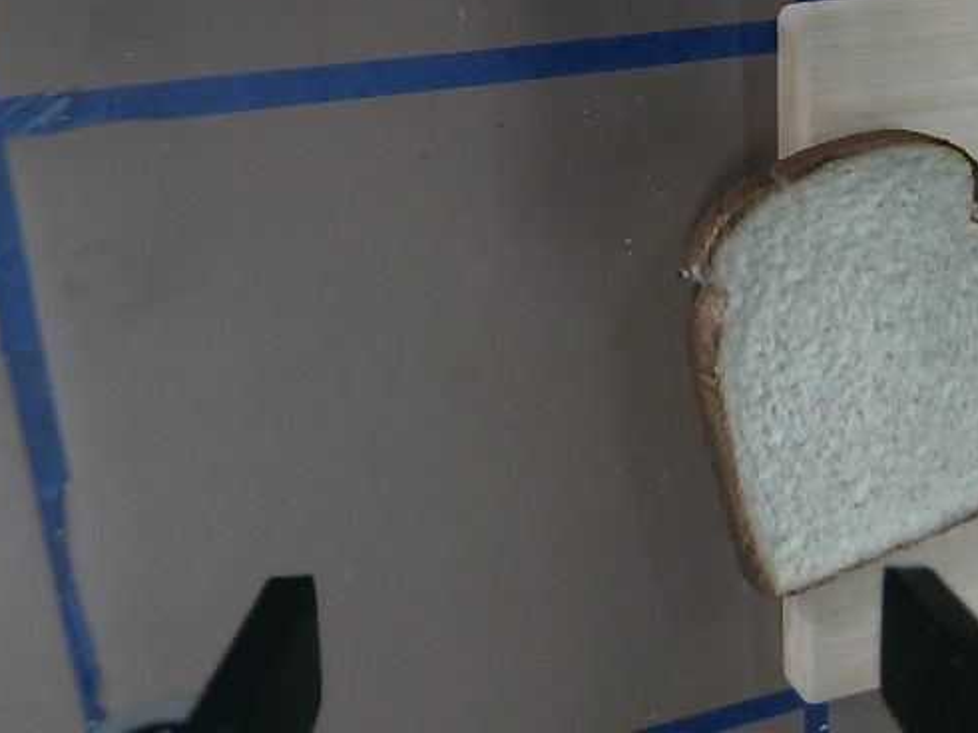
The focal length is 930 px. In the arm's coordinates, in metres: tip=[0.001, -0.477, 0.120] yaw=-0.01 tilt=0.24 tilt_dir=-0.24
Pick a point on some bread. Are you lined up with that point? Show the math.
Bread: pixel (853, 335)
Spot straight below the gripper: (465, 380)
Offset right in the image ≈ 0.116 m
Offset up in the image ≈ 0.010 m
Image right, in the arm's axes = (cos(yaw), sin(yaw)) = (cos(-0.01), sin(-0.01)) = (1.000, -0.010)
Image up, in the arm's axes = (-sin(yaw), cos(yaw)) = (0.010, 1.000)
Move = offset right × image right + offset up × image up = 0.116 × (1.000, -0.010) + 0.010 × (0.010, 1.000) = (0.116, 0.009) m
New position = tip + move = (0.001, -0.477) + (0.116, 0.009) = (0.117, -0.468) m
Length of the move = √(0.116² + 0.009²) = 0.116 m
Lined up (within 0.02 m)? 0.116 ≥ 0.02, so no
